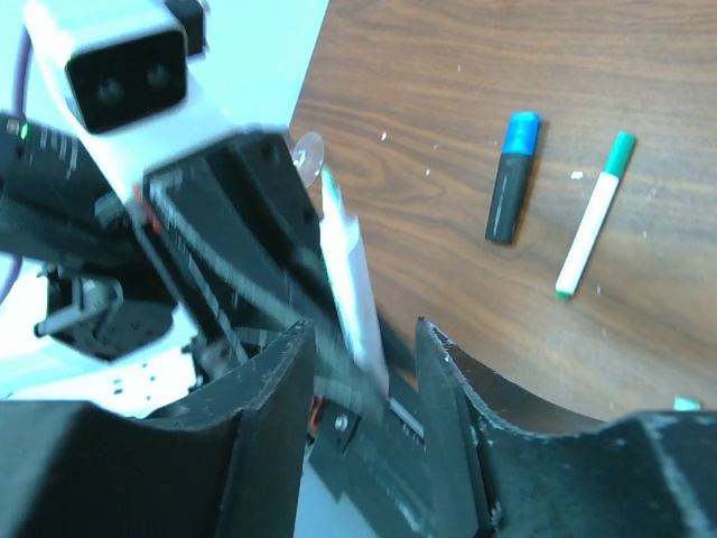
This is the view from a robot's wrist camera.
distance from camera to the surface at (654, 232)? Roughly 0.286 m from the viewpoint.
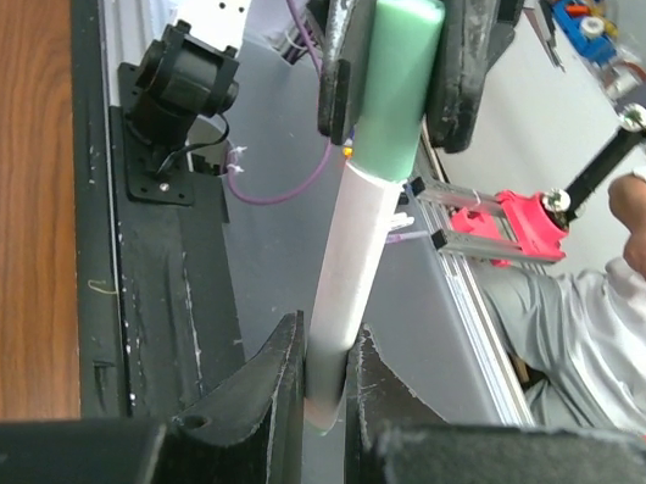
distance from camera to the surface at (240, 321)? Roughly 0.501 m from the viewpoint.
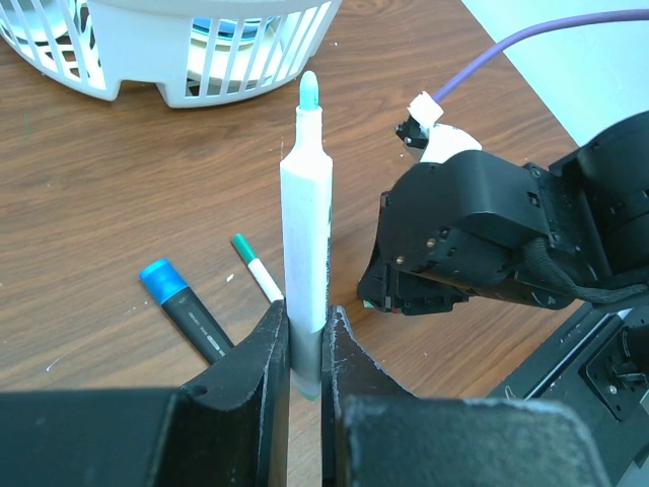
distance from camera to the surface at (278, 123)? Roughly 0.459 m from the viewpoint.
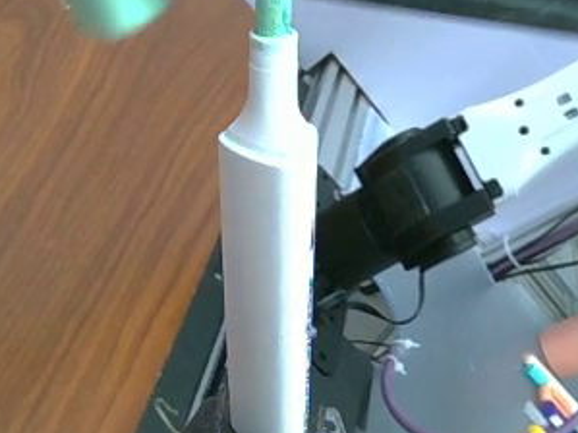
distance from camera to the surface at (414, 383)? Roughly 0.605 m from the viewpoint.
